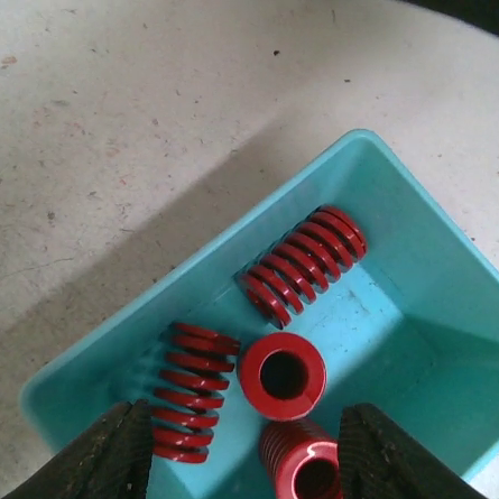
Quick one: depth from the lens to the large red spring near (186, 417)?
7 inches

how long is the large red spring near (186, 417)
2 inches

